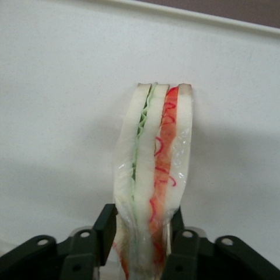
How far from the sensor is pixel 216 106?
0.627 feet

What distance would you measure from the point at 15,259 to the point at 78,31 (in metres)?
0.168

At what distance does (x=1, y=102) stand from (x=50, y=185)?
0.088m

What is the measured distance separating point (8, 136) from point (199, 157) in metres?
0.179

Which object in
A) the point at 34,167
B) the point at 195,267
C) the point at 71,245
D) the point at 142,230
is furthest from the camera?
the point at 34,167

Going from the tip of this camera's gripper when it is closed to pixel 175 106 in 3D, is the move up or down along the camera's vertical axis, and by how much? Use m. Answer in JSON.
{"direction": "up", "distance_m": 0.078}

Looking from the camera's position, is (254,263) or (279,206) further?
(279,206)

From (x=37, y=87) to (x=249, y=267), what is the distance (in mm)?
205

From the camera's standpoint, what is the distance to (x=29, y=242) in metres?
0.112

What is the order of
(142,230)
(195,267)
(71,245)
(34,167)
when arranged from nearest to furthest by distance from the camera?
1. (195,267)
2. (71,245)
3. (142,230)
4. (34,167)

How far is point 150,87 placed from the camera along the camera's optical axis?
18.1 cm

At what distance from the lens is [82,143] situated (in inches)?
8.46

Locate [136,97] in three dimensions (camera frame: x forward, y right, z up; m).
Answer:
(0.171, -0.002, 0.032)

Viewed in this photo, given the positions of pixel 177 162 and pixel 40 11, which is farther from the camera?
pixel 40 11

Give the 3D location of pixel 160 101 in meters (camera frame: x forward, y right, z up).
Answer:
(0.162, 0.015, 0.027)

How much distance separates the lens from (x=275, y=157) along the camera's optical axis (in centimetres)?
19.4

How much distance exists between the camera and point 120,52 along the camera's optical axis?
192 millimetres

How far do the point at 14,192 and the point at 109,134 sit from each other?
0.383 ft

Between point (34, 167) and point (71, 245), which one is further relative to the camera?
point (34, 167)

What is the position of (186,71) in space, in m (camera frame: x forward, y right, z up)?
(0.188, 0.039, 0.057)

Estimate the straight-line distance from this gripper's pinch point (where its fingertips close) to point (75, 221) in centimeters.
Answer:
10.4

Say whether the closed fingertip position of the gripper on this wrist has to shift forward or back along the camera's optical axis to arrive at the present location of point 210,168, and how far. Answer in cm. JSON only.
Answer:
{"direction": "forward", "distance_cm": 4.1}

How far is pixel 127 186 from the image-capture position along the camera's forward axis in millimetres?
143

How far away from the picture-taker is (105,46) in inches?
7.57

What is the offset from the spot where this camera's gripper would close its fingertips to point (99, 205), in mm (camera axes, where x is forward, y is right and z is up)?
(65, -43, -11)

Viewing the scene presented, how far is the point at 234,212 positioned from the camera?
0.212 metres

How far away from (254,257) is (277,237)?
0.514 ft
